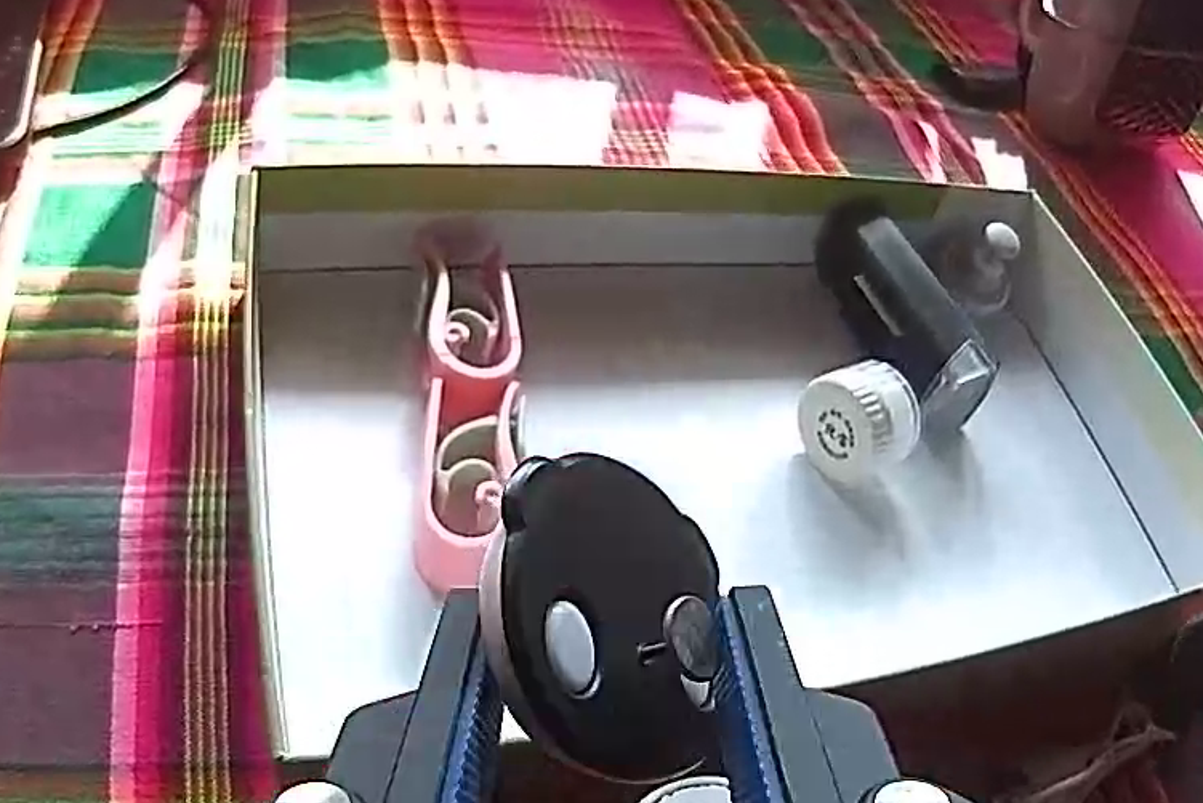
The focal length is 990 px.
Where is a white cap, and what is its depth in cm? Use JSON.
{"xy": [857, 415], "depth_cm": 22.9}
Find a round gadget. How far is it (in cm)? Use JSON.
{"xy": [590, 568], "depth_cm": 11.3}
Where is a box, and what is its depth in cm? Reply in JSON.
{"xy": [1035, 553], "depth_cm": 24.3}
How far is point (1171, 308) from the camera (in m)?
0.343
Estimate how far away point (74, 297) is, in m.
0.231
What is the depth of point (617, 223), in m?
0.267
